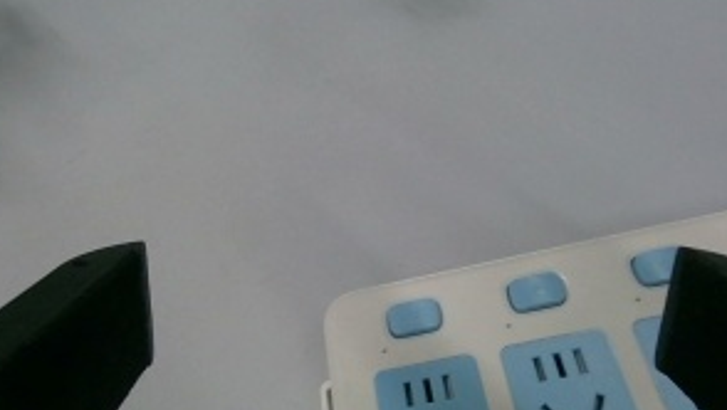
Measured in 3D, the distance from the surface at (250, 302) to the surface at (406, 290) is 7.7 cm.
The z-distance from the camera to the surface at (330, 65) is 29.6 cm.
Of the surface at (406, 290) and the surface at (614, 16), the one in front from the camera's view is the surface at (406, 290).
The surface at (50, 60) lies at a distance from the surface at (614, 16) of about 34.4 cm.
